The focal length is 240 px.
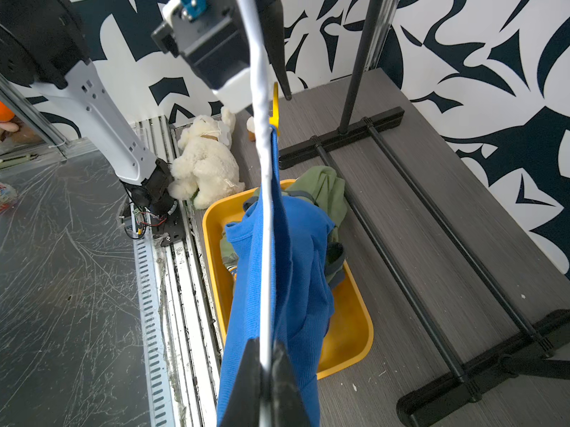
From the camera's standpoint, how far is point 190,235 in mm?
554

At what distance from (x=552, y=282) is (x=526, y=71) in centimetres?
39.9

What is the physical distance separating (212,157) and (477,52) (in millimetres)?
636

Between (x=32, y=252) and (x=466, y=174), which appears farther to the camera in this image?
(x=466, y=174)

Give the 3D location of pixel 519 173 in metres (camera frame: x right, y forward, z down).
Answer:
(0.518, 0.556, -0.083)

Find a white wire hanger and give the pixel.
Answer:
[265,222]

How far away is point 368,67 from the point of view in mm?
848

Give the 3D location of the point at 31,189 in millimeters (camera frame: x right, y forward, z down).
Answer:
(-667, 596, -59)

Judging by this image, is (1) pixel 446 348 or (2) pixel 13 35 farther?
(1) pixel 446 348

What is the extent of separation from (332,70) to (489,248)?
0.664 meters

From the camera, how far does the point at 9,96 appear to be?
1.720ft

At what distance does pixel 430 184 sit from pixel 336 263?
0.374 m

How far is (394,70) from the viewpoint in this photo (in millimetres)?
785

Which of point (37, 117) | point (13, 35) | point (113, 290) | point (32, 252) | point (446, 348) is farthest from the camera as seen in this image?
point (37, 117)

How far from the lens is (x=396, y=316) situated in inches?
18.80

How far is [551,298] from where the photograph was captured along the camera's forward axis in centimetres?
49.8

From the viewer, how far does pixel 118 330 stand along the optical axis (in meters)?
0.454

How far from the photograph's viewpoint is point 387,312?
48.0 centimetres
